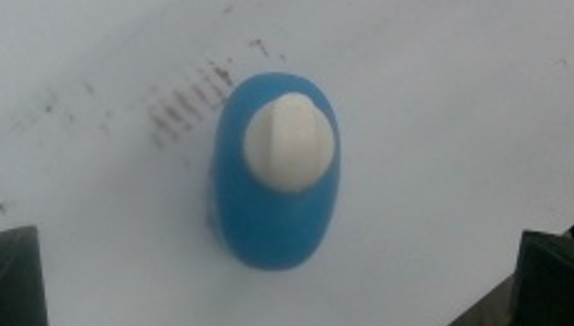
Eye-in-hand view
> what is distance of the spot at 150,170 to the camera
372 millimetres or so.
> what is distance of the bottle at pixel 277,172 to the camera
193 millimetres or so.
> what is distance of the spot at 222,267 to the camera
373 millimetres or so.
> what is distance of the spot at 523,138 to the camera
422 millimetres or so.
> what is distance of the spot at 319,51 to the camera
403 millimetres or so.
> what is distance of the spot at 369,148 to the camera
401 millimetres or so.
